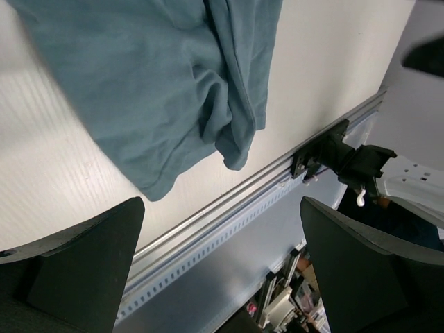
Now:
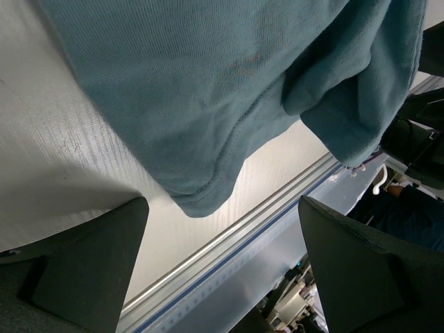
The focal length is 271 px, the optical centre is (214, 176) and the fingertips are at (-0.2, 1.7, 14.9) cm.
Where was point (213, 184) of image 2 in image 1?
[159, 181]
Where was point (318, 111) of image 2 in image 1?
[221, 141]
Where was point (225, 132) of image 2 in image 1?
[165, 155]
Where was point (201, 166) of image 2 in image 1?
[151, 172]
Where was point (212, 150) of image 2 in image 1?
[158, 164]
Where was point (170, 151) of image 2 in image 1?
[133, 165]
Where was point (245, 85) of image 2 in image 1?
[170, 132]
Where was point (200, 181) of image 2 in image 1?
[151, 180]
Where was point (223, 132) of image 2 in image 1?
[164, 155]
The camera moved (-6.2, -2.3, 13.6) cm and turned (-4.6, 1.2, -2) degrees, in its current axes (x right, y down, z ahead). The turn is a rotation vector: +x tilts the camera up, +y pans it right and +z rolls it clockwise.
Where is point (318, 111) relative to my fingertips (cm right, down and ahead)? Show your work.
In image 1: (221, 141)
Lens distortion: small
With the camera's turn undone = (221, 141) rotated by (4.6, -1.2, 2) degrees = (217, 119)
Parallax in x = 217 - 318 = -101 px
Pixels from centre = 217 - 214 = 3 px
Depth = (focal length * move right - pixels from centre * move ahead) / parallax = (271 * (-6.2) - 3 * 13.6) / (-101) = (-1680.2 - 40.8) / (-101) = -1721 / (-101) = 17.0 cm
Right of the camera ≈ 6.7 cm
Down from the camera ≈ -4.2 cm
From the fingertips = (right, down, depth) - fingertips = (6.7, -4.2, 17.0) - (-0.2, 1.7, 14.9) = (6.9, -5.9, 2.1) cm
Would closing now pinch that exact spot? no
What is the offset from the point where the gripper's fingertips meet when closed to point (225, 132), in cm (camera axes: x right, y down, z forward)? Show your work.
In image 1: (165, 155)
Lens distortion: small
With the camera's turn undone = (165, 155) rotated by (4.6, -1.2, 2) degrees = (160, 131)
Parallax in x = 160 - 225 = -65 px
Pixels from centre = 160 - 214 = -54 px
Depth = (focal length * move right - pixels from centre * move ahead) / parallax = (271 * (-6.2) - (-54) * 13.6) / (-65) = (-1680.2 - (-734.4)) / (-65) = -945.8 / (-65) = 14.6 cm
Right of the camera = (x - centre x) * depth / focal length = (225 - 214) * 14.6 / 271 = 0.6 cm
Down from the camera = (y - centre y) * depth / focal length = (132 - 176) * 14.6 / 271 = -2.4 cm
From the fingertips = (right, down, depth) - fingertips = (0.6, -2.4, 14.6) - (-0.2, 1.7, 14.9) = (0.8, -4.1, -0.3) cm
Would closing now pinch that exact spot? no
